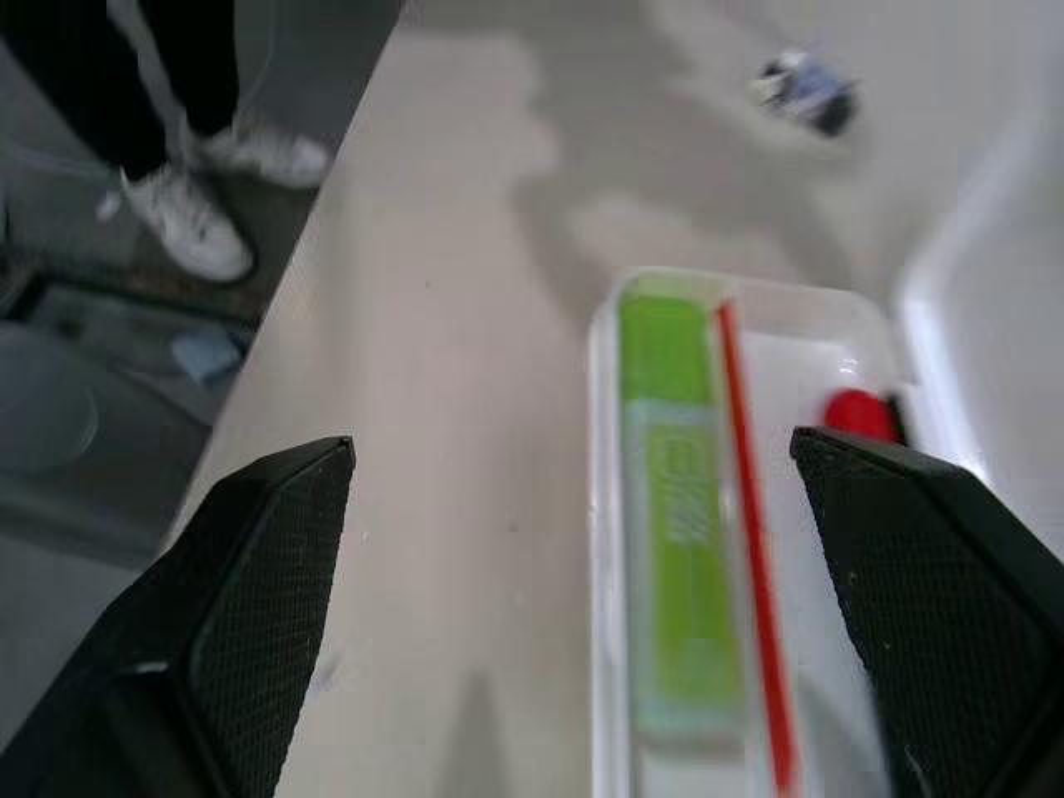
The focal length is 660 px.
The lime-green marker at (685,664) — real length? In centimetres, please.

around 12.0 centimetres

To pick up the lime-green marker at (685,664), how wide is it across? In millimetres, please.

I'd say 24 millimetres.

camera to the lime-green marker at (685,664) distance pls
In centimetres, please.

15.5 centimetres.

